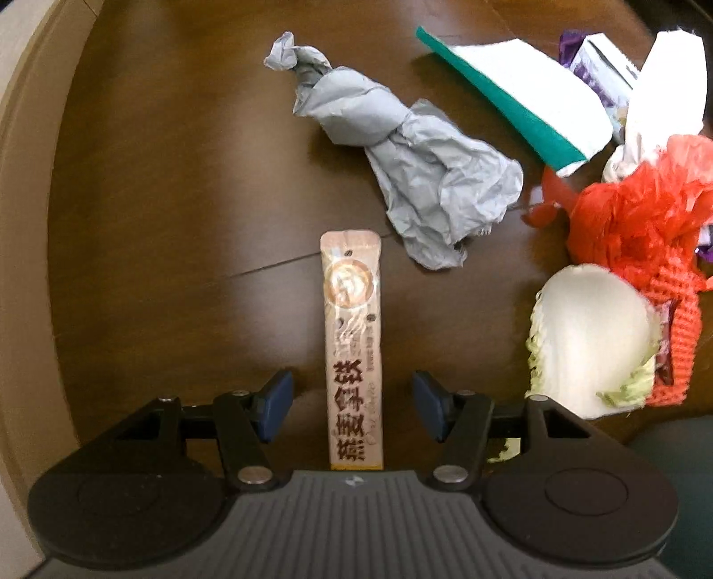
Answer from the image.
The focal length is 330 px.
distance the spot at (206, 28) to the spot at (372, 112) (cm):
17.1
line length the spot at (440, 287) to the spot at (544, 450) (cm):
10.3
the spot at (108, 360) / the spot at (478, 451) distance (cm):
19.4
